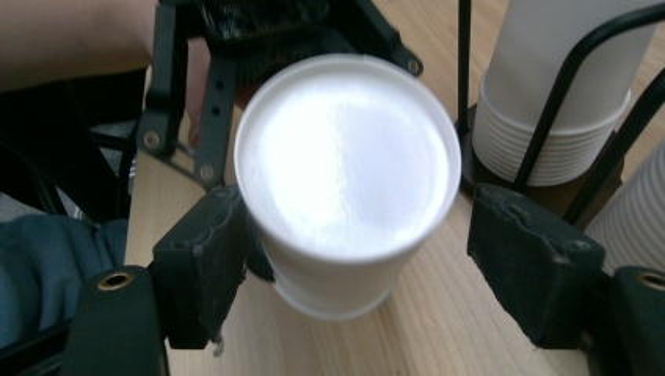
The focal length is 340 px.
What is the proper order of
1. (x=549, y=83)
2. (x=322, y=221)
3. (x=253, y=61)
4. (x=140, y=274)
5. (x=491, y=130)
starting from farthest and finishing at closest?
1. (x=491, y=130)
2. (x=549, y=83)
3. (x=253, y=61)
4. (x=322, y=221)
5. (x=140, y=274)

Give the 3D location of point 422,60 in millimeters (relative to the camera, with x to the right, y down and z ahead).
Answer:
(88, -124, 330)

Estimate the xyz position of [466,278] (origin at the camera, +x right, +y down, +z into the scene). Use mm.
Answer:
(81, 55, 205)

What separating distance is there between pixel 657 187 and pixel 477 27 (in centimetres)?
26.6

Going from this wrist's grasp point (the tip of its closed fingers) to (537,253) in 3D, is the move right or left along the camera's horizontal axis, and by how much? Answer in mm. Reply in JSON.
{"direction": "right", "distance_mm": 34}

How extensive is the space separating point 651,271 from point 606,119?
0.485 ft

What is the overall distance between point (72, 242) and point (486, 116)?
33.3 centimetres

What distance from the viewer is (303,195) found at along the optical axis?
0.359 ft

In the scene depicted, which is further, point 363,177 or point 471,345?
point 471,345

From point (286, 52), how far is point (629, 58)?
15.2 cm

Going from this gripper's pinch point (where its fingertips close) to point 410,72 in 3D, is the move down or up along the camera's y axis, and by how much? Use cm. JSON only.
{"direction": "up", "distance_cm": 5.6}

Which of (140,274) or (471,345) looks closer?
(140,274)

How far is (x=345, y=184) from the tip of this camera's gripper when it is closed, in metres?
0.009

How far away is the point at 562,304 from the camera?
67 mm

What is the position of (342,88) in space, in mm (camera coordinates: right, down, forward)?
(4, -35, 120)

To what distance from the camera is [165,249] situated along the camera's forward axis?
2.53 inches

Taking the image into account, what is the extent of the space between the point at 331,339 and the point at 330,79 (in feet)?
0.501

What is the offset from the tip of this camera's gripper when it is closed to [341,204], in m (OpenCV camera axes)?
(-0.006, -0.001, -0.005)

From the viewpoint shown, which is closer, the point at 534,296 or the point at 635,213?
the point at 534,296

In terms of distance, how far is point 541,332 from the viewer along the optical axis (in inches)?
2.77

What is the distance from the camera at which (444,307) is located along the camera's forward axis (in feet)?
0.652

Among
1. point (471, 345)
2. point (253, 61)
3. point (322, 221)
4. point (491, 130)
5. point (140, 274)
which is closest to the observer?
point (140, 274)

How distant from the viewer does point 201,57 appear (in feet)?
0.533

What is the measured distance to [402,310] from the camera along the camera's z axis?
0.666ft

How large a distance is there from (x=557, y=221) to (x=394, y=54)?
0.100 m

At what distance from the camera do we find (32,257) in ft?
0.870

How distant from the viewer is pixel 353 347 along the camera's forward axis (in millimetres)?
198
